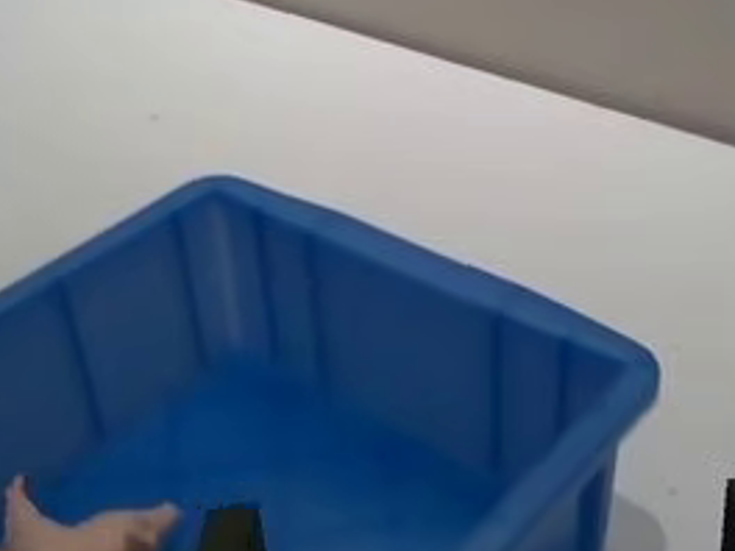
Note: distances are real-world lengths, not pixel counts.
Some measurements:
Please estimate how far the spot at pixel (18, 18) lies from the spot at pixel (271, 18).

about 15.5cm

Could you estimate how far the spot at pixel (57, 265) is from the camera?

about 34.3cm

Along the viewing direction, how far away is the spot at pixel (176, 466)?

about 36.5cm

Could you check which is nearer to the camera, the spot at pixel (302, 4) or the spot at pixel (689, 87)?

the spot at pixel (689, 87)

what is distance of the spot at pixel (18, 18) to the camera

about 67.4cm

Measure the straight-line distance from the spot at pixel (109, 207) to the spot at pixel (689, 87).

about 27.7cm

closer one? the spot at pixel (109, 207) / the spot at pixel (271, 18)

the spot at pixel (109, 207)

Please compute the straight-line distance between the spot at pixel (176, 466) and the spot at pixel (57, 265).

about 7.6cm

